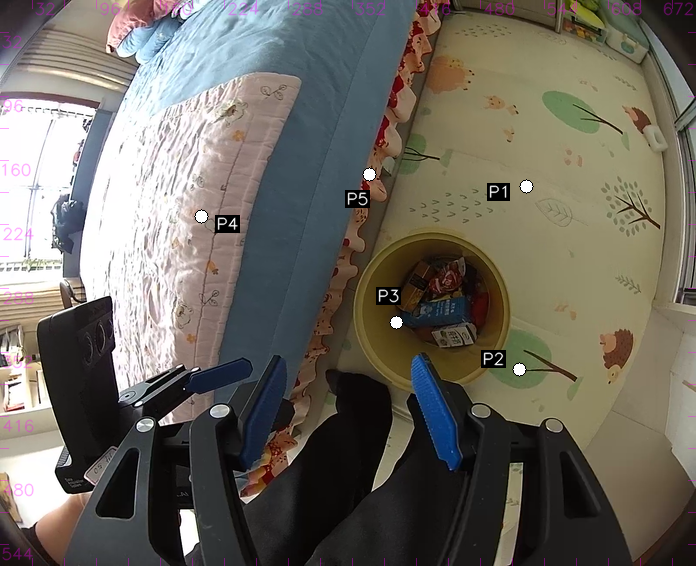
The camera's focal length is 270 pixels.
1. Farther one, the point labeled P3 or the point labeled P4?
The point labeled P3
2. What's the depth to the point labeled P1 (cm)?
54 centimeters
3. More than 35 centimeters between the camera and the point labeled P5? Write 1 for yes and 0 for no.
1
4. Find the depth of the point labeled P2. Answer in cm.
58 centimeters
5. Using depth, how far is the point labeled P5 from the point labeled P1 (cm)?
42 centimeters
